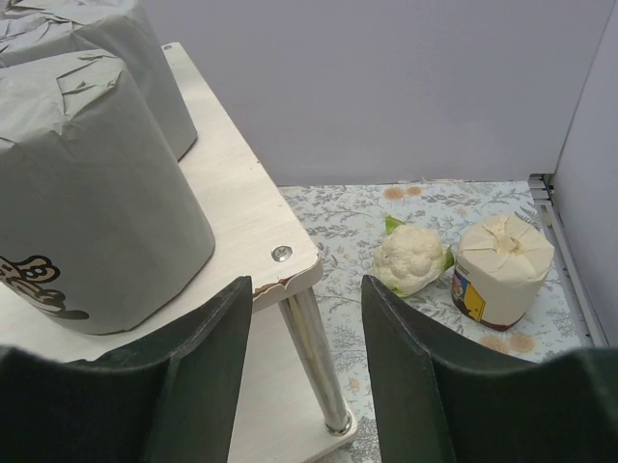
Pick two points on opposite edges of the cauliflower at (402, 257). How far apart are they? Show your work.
Physical span: about 10.3 cm
Edges: (376, 249), (443, 271)
Span in the image = sqrt((443 - 376)^2 + (271 - 249)^2) = 71 px
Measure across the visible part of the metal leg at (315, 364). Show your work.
Physical span: about 2.3 cm
Edges: (304, 368), (332, 359)
Span in the image = sqrt((332 - 304)^2 + (368 - 359)^2) = 29 px
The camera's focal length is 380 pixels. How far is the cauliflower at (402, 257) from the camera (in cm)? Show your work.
Depth = focal length * physical span / span in the image = 380 * 10.3 / 71 = 55.1 cm
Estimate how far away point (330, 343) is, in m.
0.557
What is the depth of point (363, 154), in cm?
76.4
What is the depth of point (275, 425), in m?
0.425
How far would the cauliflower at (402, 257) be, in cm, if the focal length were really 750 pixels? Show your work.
Depth = focal length * physical span / span in the image = 750 * 10.3 / 71 = 108.8 cm
